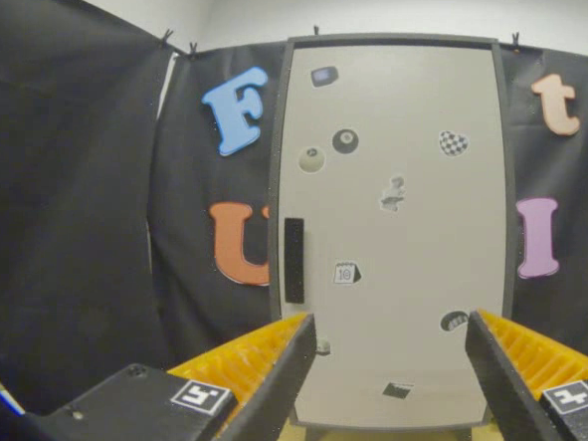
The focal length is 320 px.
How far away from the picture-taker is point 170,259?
47.19 inches

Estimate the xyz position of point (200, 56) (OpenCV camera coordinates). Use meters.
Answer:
(-0.505, -0.849, 1.289)

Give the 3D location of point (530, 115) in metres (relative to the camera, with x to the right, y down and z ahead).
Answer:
(0.852, -0.441, 0.882)

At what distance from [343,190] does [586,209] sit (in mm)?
987

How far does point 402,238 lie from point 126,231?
3.388ft

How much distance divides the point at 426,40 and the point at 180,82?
44.90 inches

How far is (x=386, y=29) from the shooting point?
1.46m

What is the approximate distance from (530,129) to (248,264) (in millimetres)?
1182

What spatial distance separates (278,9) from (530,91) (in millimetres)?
1715

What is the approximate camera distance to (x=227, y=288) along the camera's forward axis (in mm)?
1168

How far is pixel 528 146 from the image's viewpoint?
2.929 ft

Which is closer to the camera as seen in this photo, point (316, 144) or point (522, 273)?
point (316, 144)

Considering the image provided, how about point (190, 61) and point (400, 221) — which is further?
point (190, 61)

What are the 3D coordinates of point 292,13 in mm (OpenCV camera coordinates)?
(-123, -1507, 1672)

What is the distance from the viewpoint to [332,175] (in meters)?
0.56

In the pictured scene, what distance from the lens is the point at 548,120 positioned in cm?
85.4

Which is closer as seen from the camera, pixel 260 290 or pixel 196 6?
pixel 260 290

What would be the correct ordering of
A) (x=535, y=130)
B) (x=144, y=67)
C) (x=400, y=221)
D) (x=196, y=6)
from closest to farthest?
(x=400, y=221) → (x=535, y=130) → (x=144, y=67) → (x=196, y=6)

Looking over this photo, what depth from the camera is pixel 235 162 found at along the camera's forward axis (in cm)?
119.9

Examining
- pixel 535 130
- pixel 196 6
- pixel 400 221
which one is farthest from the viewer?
pixel 196 6

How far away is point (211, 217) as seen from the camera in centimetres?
121.1

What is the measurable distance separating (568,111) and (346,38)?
97.6 cm

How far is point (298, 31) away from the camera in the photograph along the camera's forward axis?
1641mm
